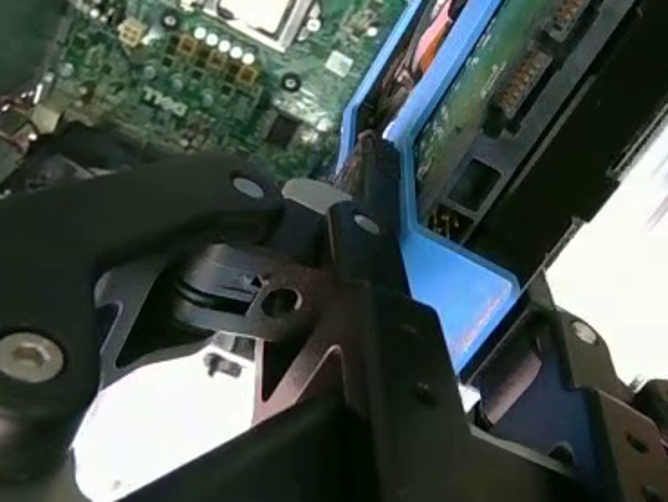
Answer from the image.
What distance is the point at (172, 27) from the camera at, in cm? 41.1 cm.
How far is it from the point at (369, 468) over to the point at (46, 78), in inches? 16.4 in.
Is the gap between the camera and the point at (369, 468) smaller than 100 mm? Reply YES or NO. YES.
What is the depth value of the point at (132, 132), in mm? 444 mm.
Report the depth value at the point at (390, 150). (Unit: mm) 158 mm.
